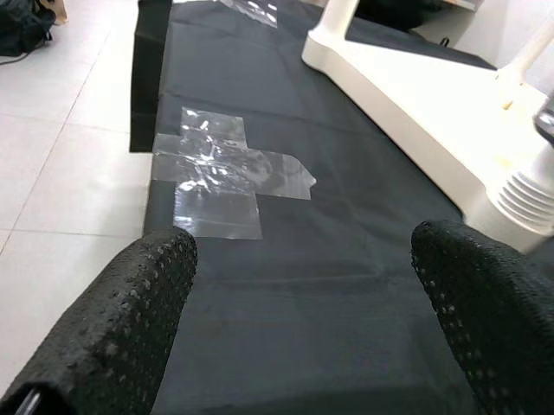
Input: Need to know the nearer one: the surface at (80, 352) or the surface at (230, 84).
Output: the surface at (80, 352)
Input: Can you estimate how far the surface at (214, 25) is from the surface at (80, 352) in inches?
Output: roughly 21.1in
Input: If you measured from the camera, would the surface at (214, 25) or the surface at (384, 171) be closer?
Output: the surface at (384, 171)
Input: depth check: the surface at (16, 206) vs the surface at (286, 79), which is farther
Output: the surface at (16, 206)
Input: Is the surface at (463, 316) less than 2in away from where the picture was taken? Yes or no?
Output: no
Input: Taking depth into account, what's the distance between the surface at (384, 171) and the surface at (286, 79) in inches?
Output: roughly 7.1in
Input: From the surface at (230, 84), how far is the surface at (463, 316) in inches?
Output: roughly 14.3in
